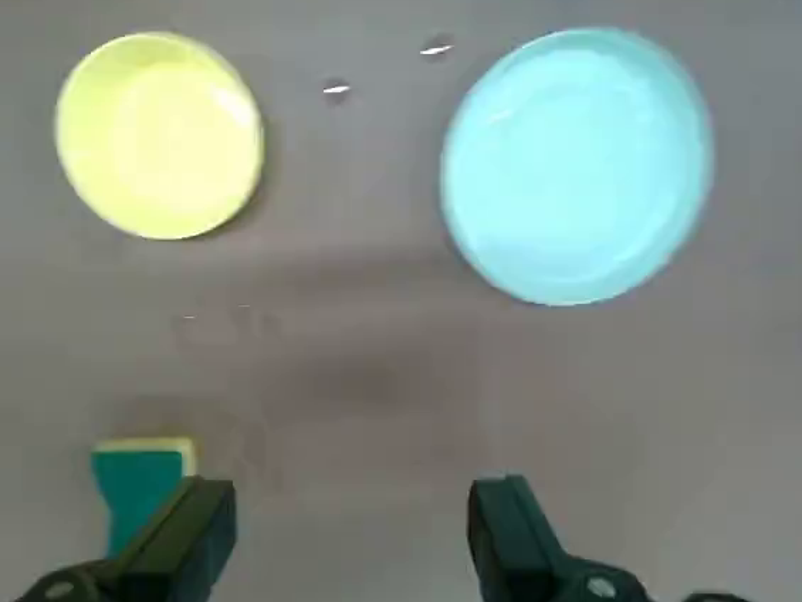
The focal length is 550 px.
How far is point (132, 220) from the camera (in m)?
0.356
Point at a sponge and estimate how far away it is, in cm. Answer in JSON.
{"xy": [138, 473], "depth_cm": 41.0}
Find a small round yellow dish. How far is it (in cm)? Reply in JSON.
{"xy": [156, 121], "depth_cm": 36.5}
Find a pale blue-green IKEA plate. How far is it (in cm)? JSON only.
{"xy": [579, 146], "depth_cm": 38.9}
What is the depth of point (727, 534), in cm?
48.8
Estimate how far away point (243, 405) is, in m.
0.429
